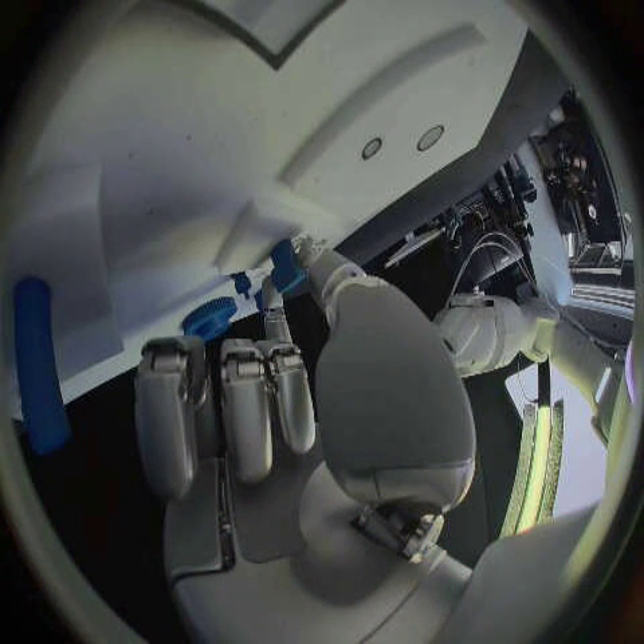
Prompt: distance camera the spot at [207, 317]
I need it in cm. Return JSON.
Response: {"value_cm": 15.5}

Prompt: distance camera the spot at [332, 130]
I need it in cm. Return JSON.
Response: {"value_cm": 6.2}

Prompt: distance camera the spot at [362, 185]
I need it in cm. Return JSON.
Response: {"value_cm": 11.4}

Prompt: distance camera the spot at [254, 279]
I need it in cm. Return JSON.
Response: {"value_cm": 18.5}

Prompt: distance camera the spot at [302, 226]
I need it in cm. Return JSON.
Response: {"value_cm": 12.5}

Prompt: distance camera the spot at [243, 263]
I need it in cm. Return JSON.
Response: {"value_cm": 12.0}

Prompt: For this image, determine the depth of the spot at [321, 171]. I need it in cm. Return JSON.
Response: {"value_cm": 8.0}

